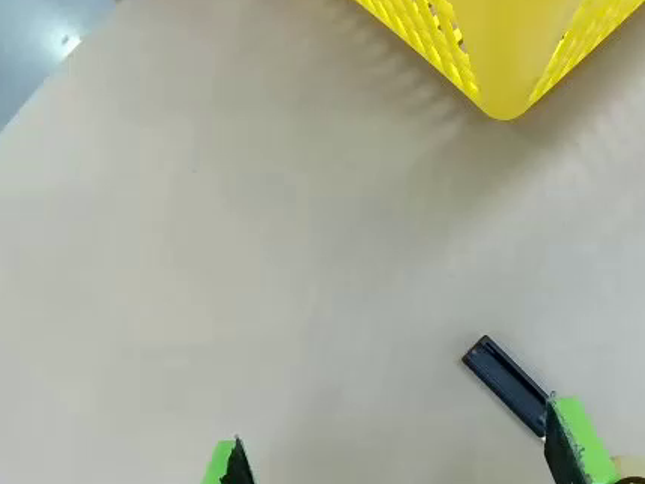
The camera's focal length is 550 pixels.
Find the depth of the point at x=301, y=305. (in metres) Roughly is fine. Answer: 0.26 m
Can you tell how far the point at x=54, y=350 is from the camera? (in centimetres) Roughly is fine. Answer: 29 cm
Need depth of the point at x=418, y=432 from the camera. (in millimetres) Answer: 234 mm
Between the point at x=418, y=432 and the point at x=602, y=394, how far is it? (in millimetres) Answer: 86 mm
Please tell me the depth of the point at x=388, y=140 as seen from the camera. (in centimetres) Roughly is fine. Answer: 26 cm
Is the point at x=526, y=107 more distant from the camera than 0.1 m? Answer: yes
